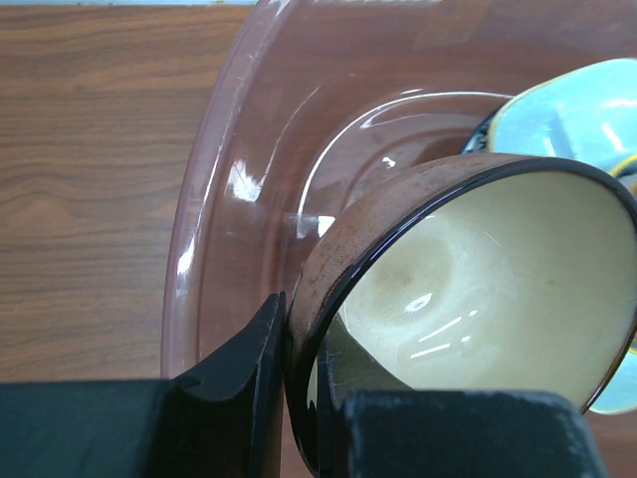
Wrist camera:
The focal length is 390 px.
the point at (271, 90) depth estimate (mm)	302
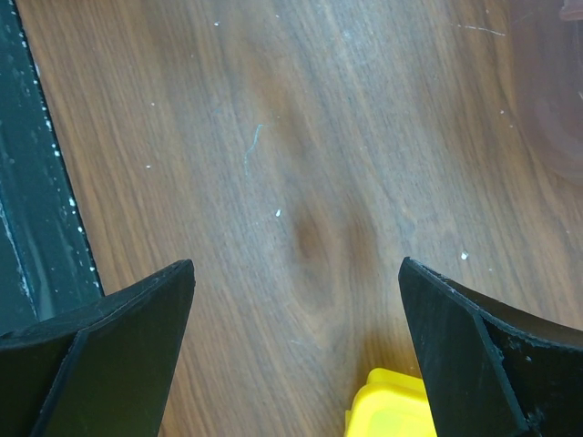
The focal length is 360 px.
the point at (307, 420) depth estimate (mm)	283
